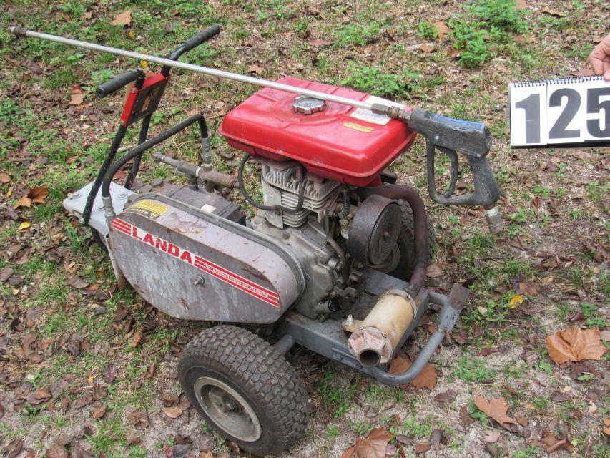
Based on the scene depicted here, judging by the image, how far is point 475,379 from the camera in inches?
121

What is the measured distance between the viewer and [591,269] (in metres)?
3.54

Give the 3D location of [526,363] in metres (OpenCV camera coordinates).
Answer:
(1.25, 0.75, 3.13)

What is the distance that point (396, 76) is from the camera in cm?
526

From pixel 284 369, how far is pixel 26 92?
14.9 ft

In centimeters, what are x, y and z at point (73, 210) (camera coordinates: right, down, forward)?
(-150, -12, 362)

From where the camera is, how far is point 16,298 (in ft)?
12.5

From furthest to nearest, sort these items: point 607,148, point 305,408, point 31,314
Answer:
point 607,148 > point 31,314 > point 305,408

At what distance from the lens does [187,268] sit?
9.32ft

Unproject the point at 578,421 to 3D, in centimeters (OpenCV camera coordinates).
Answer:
(139, 97, 283)

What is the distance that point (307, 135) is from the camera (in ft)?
8.21

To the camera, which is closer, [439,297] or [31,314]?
[439,297]

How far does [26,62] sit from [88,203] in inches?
136

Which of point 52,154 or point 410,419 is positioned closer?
point 410,419

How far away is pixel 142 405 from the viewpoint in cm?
313

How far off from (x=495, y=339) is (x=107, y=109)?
418cm

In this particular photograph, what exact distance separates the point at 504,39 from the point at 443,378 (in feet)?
12.7

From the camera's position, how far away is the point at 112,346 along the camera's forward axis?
3479 millimetres

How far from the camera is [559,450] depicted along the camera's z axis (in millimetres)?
2740

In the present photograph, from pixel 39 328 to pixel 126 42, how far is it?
11.8 feet

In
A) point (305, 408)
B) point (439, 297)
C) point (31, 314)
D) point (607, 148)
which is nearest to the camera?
point (305, 408)

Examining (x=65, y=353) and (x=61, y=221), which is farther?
(x=61, y=221)

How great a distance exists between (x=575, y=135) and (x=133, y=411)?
2678mm
